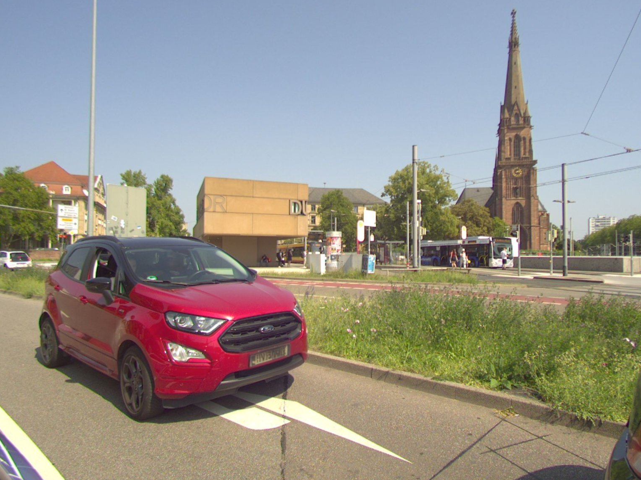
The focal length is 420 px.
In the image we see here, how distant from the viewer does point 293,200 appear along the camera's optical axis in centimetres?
3807

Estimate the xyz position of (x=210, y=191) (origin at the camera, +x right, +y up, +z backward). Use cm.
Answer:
(-925, 400, -3566)

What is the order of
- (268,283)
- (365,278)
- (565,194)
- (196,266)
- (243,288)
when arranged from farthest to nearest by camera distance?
(565,194), (365,278), (196,266), (268,283), (243,288)

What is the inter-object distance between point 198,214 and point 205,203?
28.2ft

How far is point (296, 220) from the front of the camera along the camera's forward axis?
3803 cm

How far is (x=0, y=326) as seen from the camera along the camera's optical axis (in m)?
8.46

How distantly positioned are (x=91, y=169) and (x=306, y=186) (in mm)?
25340

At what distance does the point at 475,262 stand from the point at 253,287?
122ft

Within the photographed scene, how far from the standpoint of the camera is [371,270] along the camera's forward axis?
2067 centimetres

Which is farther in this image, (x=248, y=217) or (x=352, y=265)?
(x=248, y=217)

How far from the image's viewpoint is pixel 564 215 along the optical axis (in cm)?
2642

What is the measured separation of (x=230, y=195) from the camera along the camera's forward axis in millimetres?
36193

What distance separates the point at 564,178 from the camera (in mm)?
26593

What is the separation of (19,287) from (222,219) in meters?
22.1

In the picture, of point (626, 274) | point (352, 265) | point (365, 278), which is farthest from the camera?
point (626, 274)

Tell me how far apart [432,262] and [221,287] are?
42807 mm

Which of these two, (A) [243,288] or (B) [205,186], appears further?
(B) [205,186]

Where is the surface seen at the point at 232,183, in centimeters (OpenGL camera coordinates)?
(-753, 469, -3629)

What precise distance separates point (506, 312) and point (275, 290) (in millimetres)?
3933

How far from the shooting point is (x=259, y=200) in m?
37.0

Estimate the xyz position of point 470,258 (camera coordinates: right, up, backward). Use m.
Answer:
(14.11, -1.73, -39.10)

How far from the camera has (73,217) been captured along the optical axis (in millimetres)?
43784

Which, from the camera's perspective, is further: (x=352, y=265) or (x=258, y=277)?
(x=352, y=265)
